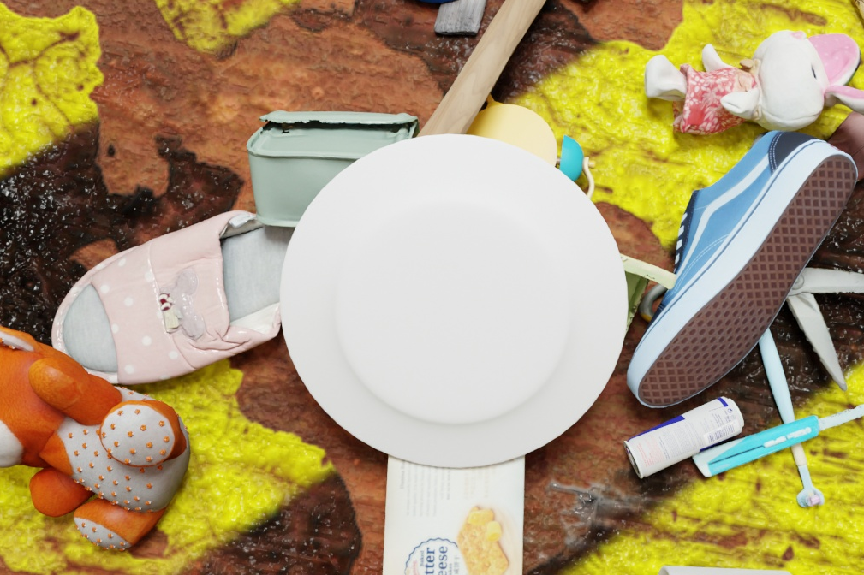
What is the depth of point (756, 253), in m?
0.58
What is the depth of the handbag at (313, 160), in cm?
61.4
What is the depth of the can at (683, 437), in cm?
63.5
